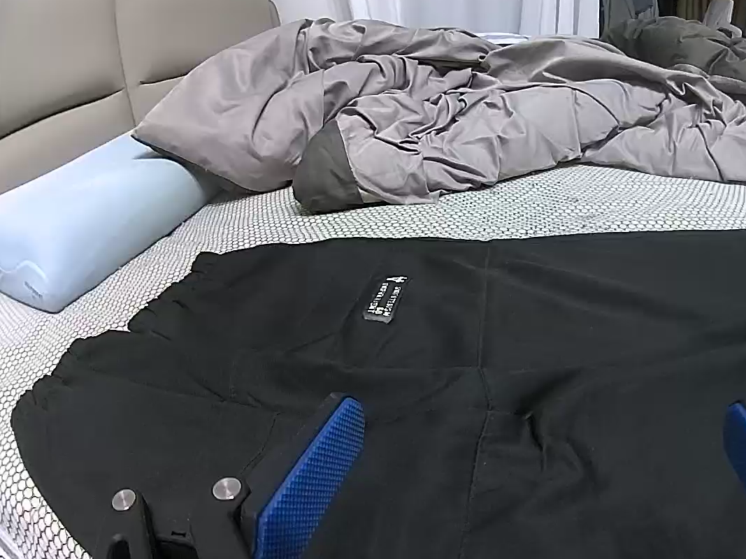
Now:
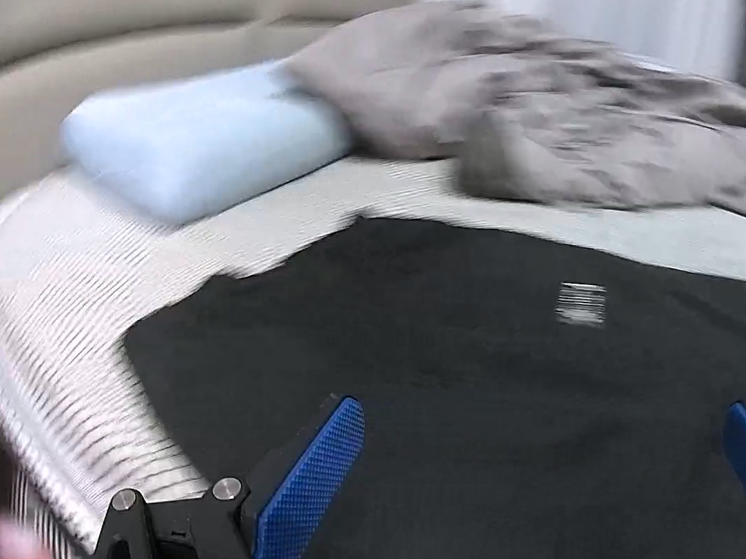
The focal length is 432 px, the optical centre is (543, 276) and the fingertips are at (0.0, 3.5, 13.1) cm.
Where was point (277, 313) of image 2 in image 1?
[125, 367]
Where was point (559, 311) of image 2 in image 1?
[379, 310]
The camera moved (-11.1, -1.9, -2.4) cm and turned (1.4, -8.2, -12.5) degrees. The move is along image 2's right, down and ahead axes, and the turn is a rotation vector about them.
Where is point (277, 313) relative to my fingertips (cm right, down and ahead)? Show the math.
Match in image 1: (125, 367)
Lens distortion: too large to triangulate
Estimated depth ≈ 29.1 cm
Right of the camera ≈ -20.8 cm
Down from the camera ≈ 2.9 cm
Offset = (right, down, depth) - fingertips = (-20.8, 2.9, 29.1) - (0.0, 3.5, 13.1) = (-20.8, -0.6, 16.0) cm
If I closed now, would that point be between the fingertips? no
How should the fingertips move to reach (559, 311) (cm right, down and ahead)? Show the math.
Match in image 1: (379, 310)
Lens distortion: too large to triangulate
Estimated depth ≈ 35.0 cm
Right of the camera = (x - centre x) · depth / focal length = (559 - 543) · 35.0 / 432 = 1.3 cm
Down from the camera = (y - centre y) · depth / focal length = (311 - 276) · 35.0 / 432 = 2.8 cm
Offset = (right, down, depth) - fingertips = (1.3, 2.8, 35.0) - (0.0, 3.5, 13.1) = (1.3, -0.7, 21.9) cm
If I closed now, would that point be between the fingertips? no
